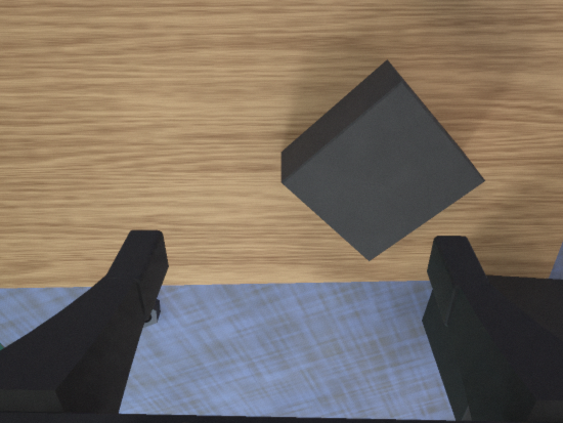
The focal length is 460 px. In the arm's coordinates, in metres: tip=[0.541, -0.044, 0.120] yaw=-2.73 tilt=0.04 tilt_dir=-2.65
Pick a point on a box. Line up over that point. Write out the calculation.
Box: pixel (378, 164)
Spot straight below the gripper: (291, 102)
Offset right in the image ~ 0.041 m
Offset up in the image ~ -0.018 m
Image right, in the arm's axes = (cos(yaw), sin(yaw)) = (cos(-2.73), sin(-2.73)) = (-0.916, -0.400)
Image up, in the arm's axes = (-sin(yaw), cos(yaw)) = (0.400, -0.916)
Move = offset right * image right + offset up * image up = 0.041 * (-0.916, -0.400) + (-0.018) * (0.400, -0.916) = (-0.045, 0.000) m
New position = tip + move = (0.541, -0.044) + (-0.045, 0.000) = (0.496, -0.044) m
Length of the move = sqrt((-0.045)**2 + 0.000**2) = 0.045 m
Lined up to begin with (within 0.02 m)? 0.045 >= 0.02, so no
